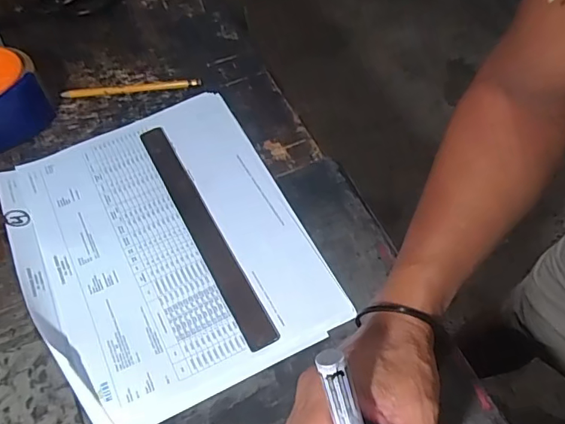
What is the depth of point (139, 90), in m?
0.52
